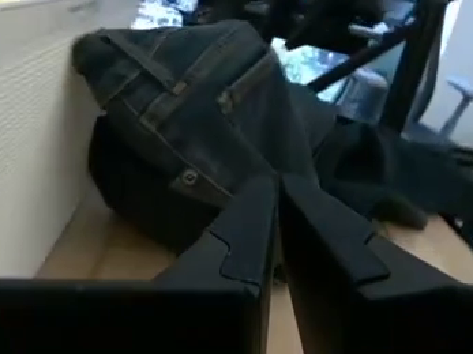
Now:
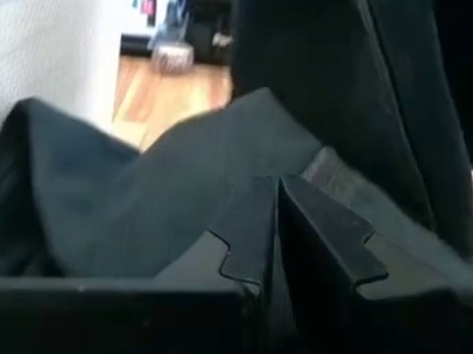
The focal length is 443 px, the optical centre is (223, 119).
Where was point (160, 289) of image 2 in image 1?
on the gripper
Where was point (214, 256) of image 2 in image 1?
on the gripper
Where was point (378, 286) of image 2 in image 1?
on the gripper
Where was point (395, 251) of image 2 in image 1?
on the gripper
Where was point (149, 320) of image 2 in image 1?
on the gripper
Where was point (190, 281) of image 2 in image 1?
on the gripper
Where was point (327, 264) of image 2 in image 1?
on the gripper
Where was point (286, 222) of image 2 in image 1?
on the gripper
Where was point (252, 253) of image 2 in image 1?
on the gripper
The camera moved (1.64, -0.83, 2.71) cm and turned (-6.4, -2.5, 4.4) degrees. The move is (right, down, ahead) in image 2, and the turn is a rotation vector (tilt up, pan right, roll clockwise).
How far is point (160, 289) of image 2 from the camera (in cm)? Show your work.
Match in image 1: it moves with the camera, so can't triangulate
Depth by eye ≈ 3.5 cm
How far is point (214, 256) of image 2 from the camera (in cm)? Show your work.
Match in image 1: it moves with the camera, so can't triangulate
Depth by eye ≈ 6.5 cm
